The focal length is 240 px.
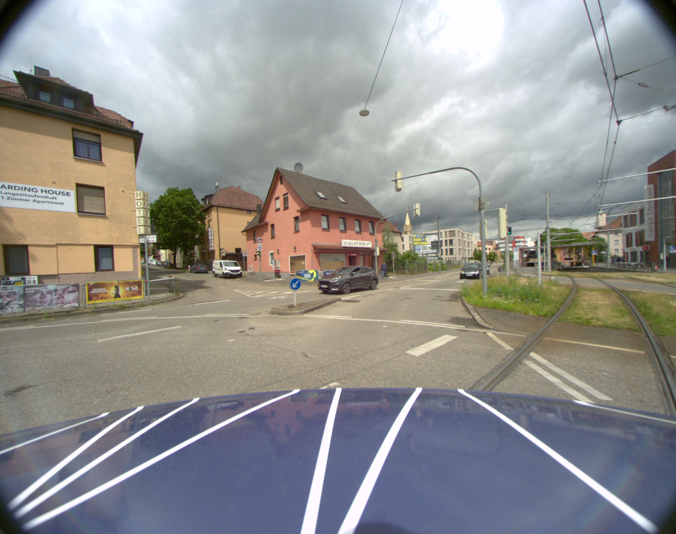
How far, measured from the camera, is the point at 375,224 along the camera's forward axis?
26.0 metres

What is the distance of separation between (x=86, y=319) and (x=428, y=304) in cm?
1322

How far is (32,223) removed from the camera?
10.1 meters

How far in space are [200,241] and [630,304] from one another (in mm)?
44389

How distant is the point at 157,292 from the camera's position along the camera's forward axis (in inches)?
606

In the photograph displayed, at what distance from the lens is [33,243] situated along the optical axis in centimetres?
1008

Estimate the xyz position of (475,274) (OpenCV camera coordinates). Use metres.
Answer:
(12.69, 0.42, 22.17)

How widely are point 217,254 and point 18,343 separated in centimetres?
3511

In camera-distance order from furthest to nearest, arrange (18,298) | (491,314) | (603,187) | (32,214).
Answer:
(603,187) → (32,214) → (18,298) → (491,314)

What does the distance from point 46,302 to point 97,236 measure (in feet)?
14.5

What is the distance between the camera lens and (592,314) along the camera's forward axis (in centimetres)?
778

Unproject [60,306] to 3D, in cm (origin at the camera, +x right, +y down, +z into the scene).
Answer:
(-996, 131, 849)

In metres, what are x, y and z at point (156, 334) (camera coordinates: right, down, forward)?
(-4.71, 1.67, 6.13)

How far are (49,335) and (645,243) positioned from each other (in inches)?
2562

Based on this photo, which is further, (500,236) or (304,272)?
(304,272)

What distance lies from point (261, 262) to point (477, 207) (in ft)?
76.0

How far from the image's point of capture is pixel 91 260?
11.3 m

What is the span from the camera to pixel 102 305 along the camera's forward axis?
9426mm

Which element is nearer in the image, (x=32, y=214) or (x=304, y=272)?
(x=32, y=214)

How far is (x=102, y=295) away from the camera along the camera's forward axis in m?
9.43

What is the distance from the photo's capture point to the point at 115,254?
38.8 feet

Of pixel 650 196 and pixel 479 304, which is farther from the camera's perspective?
pixel 650 196

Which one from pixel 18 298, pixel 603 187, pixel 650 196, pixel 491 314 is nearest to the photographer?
pixel 491 314
